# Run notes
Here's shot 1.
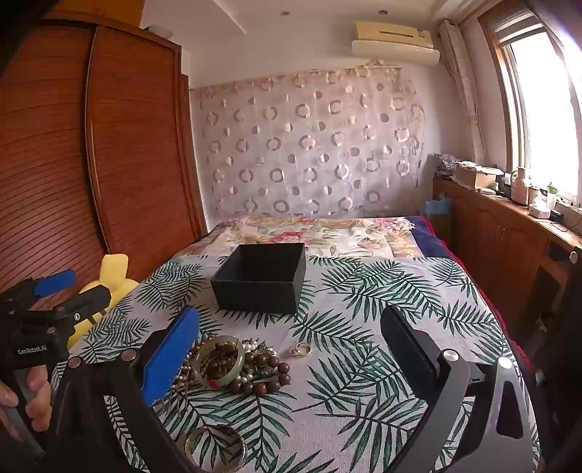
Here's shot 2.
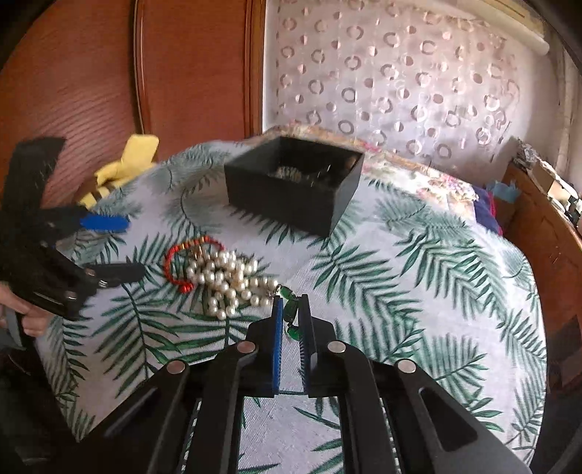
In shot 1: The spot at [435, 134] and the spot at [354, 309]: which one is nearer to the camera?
It's the spot at [354, 309].

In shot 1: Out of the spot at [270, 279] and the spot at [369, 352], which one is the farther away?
Looks like the spot at [270, 279].

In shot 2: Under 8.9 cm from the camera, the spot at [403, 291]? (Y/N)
N

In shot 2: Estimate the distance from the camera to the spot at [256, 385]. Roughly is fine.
7 cm or so.

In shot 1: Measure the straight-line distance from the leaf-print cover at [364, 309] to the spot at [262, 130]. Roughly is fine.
My estimate is 212 cm.

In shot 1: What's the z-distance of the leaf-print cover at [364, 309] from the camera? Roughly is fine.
It's 31 cm away.

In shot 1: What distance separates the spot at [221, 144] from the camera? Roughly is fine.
The camera is 211 cm from the spot at [221, 144].

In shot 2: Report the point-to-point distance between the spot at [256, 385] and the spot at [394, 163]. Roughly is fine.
Estimated: 131 cm.

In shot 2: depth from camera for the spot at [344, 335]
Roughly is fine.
I'd estimate 15 cm.

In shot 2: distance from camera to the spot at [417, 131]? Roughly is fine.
It's 160 cm away.

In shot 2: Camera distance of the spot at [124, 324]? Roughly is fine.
Maybe 14 cm.

